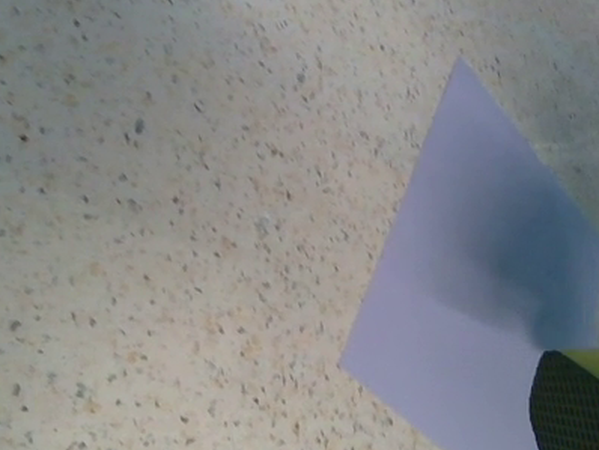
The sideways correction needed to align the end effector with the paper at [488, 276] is 5.1 inches to the right.
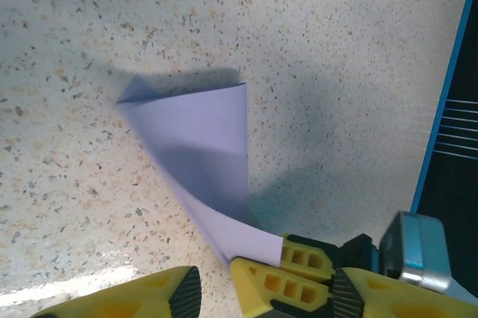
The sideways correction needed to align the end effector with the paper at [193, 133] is 1.7 inches to the left.
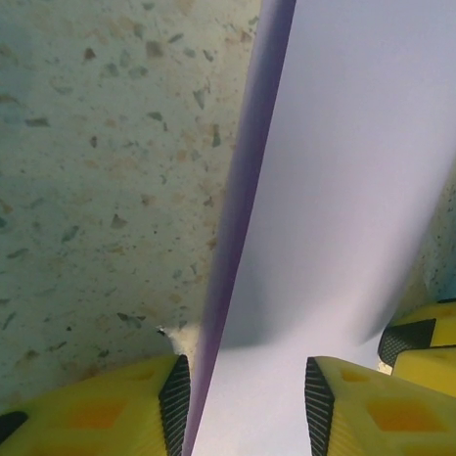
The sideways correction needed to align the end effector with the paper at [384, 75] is 1.5 inches to the right.
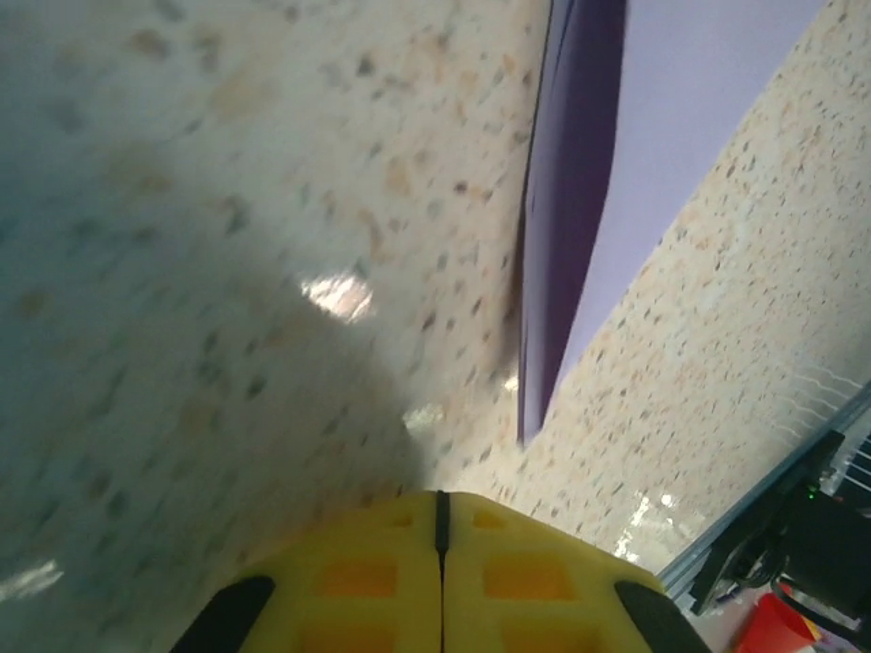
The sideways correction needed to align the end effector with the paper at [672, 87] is 1.5 inches to the right.
